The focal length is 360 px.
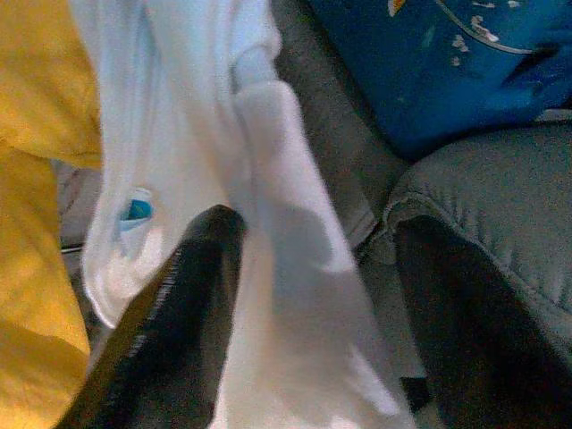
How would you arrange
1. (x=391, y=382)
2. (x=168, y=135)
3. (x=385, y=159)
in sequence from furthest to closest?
(x=385, y=159) → (x=168, y=135) → (x=391, y=382)

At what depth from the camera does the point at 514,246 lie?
293 mm

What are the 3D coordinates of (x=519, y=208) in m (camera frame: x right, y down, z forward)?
(0.198, -0.001, 0.303)

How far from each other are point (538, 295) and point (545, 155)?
5.52 inches

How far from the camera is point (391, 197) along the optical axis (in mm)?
400

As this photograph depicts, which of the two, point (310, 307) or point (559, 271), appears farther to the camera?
point (559, 271)

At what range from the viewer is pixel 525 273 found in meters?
0.283

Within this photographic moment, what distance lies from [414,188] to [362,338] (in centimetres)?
30.7

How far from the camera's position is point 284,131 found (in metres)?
0.089

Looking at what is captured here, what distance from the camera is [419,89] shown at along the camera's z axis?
0.370 metres

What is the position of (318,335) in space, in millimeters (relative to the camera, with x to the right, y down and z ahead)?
(8, 32, 93)

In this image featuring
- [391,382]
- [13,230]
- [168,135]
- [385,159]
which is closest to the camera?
[391,382]

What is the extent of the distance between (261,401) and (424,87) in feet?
1.147

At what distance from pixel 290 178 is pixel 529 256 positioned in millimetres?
275

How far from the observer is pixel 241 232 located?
0.299ft

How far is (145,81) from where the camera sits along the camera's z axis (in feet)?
0.358

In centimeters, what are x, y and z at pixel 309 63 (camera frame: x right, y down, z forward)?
(3.7, -22.9, 56.0)

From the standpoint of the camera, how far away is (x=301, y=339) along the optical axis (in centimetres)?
9.6

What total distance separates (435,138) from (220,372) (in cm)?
37.2

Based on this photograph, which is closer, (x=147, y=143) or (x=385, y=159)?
(x=147, y=143)

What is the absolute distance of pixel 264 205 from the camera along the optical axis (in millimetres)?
97

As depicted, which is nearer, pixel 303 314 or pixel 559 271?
pixel 303 314

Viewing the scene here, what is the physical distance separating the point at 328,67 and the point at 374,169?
192 millimetres
